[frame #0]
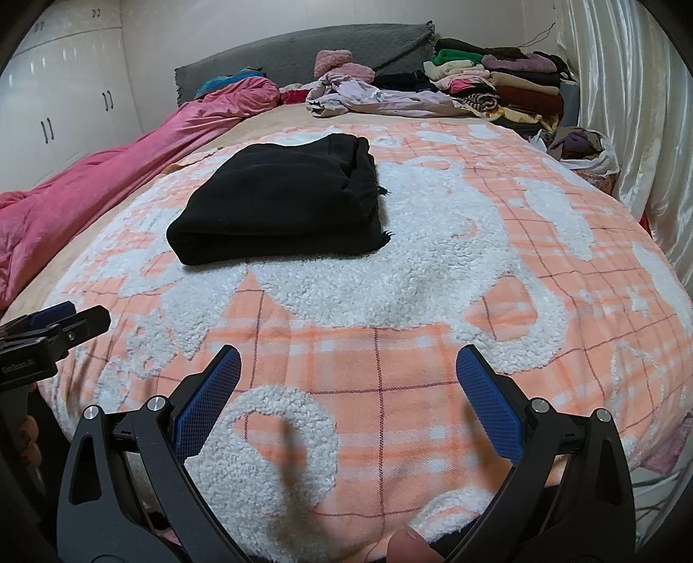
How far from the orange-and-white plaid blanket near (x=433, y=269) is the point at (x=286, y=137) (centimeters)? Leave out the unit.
54.6
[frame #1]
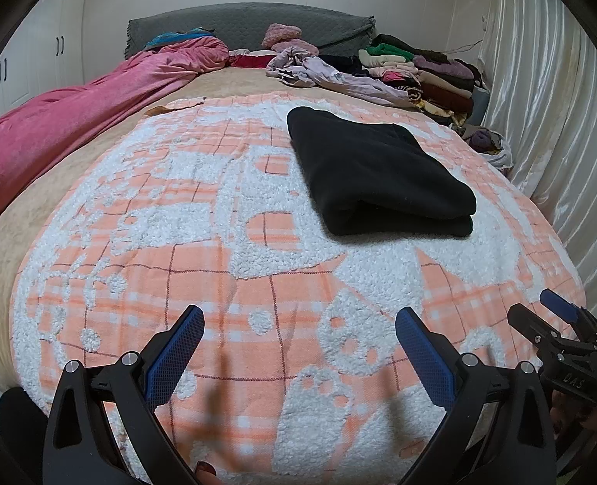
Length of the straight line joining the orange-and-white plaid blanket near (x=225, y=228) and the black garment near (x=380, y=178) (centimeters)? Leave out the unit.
14.6
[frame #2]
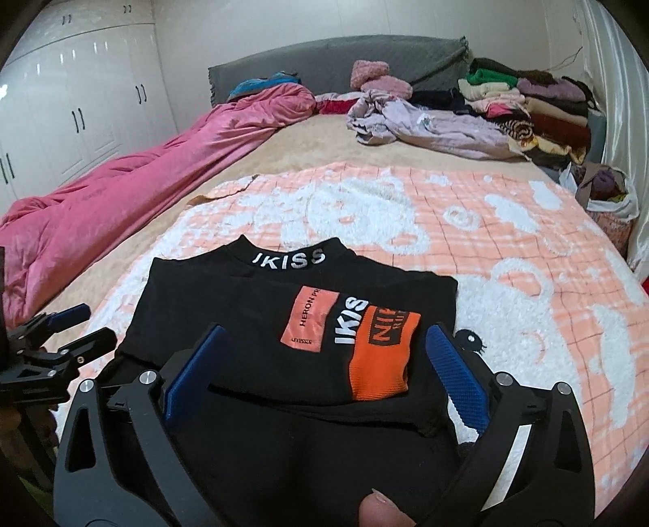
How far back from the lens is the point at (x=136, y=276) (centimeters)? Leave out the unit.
35.7
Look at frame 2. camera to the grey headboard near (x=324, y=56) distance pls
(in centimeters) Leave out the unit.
145.6
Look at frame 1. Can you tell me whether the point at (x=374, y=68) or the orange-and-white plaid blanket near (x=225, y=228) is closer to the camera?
orange-and-white plaid blanket near (x=225, y=228)
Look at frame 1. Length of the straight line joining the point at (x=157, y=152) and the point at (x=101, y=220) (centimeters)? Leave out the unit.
15.2
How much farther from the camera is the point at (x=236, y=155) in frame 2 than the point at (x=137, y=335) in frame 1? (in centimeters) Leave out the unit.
71.2
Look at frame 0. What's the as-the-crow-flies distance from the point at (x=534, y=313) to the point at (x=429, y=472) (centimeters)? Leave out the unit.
12.9
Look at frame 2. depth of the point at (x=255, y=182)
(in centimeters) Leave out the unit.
59.5
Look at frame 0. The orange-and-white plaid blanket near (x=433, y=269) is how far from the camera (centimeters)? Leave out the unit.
19.3
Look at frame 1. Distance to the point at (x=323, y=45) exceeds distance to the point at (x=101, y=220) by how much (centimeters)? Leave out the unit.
126.4
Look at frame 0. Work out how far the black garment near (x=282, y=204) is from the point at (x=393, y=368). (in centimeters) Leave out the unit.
15.4
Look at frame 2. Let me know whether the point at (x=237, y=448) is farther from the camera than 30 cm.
no
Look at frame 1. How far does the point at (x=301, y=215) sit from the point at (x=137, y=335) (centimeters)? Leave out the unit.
17.8
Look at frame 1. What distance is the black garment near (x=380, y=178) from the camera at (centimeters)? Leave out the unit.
20.1
